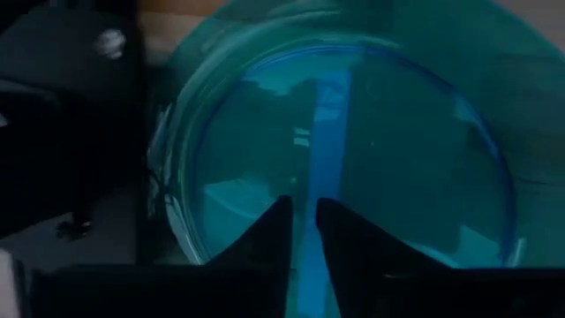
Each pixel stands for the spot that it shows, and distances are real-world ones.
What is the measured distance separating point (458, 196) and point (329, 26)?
0.07m

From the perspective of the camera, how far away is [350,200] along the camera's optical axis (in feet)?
0.33

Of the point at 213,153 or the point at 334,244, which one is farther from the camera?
the point at 213,153

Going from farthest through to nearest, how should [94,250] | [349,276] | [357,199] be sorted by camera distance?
1. [94,250]
2. [357,199]
3. [349,276]

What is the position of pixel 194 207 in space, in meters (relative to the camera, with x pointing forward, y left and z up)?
(0.119, 0.038, -0.019)

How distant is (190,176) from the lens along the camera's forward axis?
11.7 cm

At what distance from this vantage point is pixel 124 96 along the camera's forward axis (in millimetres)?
108

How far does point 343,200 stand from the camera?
101 millimetres

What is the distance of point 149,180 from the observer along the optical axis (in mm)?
124

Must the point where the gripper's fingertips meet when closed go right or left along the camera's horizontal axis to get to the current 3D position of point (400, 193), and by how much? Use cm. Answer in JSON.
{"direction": "right", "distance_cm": 2.8}

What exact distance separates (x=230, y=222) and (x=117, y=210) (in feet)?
0.16

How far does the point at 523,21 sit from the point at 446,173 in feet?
0.15

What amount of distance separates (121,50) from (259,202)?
7.5 cm

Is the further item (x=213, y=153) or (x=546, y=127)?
(x=213, y=153)

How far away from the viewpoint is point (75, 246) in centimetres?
12.5

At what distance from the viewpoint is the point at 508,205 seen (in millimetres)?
85

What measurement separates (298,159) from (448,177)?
0.05 m

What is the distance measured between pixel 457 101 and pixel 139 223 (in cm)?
12.7

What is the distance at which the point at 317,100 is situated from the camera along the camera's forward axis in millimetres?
97

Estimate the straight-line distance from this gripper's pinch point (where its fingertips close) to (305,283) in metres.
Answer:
0.03

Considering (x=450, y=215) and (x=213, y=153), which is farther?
(x=213, y=153)

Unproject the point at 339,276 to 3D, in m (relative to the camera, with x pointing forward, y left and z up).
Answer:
(0.083, -0.016, -0.034)

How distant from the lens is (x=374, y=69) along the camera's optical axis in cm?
8.9

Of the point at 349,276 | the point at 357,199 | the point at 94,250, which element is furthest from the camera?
the point at 94,250

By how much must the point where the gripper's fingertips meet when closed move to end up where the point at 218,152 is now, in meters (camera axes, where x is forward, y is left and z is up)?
(0.001, 0.036, 0.023)

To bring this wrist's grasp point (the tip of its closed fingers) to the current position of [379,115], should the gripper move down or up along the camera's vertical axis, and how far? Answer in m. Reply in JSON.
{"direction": "up", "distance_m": 0.034}

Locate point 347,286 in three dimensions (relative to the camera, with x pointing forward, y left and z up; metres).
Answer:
(0.077, -0.017, -0.034)
